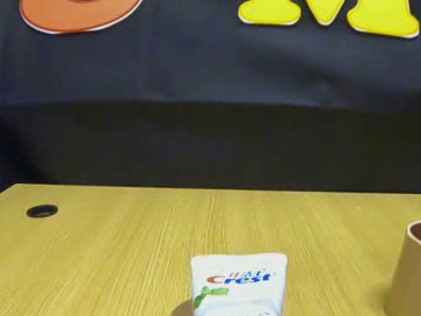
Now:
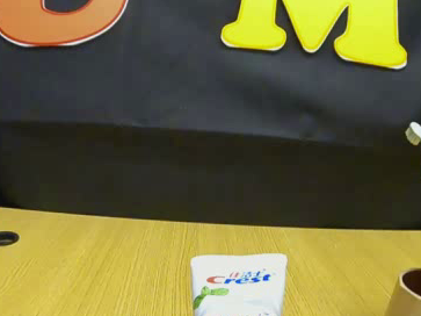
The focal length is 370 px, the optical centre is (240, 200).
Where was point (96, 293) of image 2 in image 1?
[132, 252]
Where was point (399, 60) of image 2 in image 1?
[412, 30]
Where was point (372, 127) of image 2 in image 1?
[389, 92]
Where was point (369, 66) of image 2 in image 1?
[382, 36]
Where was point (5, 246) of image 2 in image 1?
[44, 218]
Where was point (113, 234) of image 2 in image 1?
[146, 202]
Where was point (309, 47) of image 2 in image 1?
[323, 20]
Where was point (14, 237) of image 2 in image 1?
[53, 209]
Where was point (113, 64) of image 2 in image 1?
[138, 45]
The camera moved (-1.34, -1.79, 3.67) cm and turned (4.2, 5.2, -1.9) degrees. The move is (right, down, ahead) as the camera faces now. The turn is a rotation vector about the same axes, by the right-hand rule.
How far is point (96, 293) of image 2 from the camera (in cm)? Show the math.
Same point in image 1: (132, 252)
Lens distortion: too large to triangulate
Estimated depth ≈ 37.1 cm
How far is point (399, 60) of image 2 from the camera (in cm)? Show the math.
Same point in image 1: (412, 30)
Lens distortion: too large to triangulate
Estimated depth ≈ 60.1 cm
